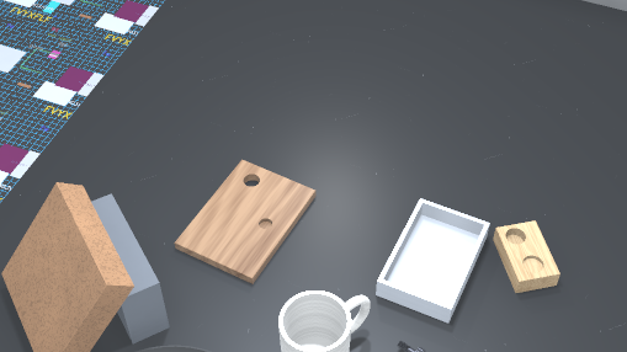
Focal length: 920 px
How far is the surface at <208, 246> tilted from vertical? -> approx. 90 deg
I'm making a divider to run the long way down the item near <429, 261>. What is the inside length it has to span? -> approx. 12 cm
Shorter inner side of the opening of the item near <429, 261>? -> approx. 8 cm
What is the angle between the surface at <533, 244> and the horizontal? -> approx. 0 deg
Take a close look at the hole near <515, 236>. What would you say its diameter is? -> approx. 2 cm
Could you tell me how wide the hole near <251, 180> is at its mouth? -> approx. 2 cm
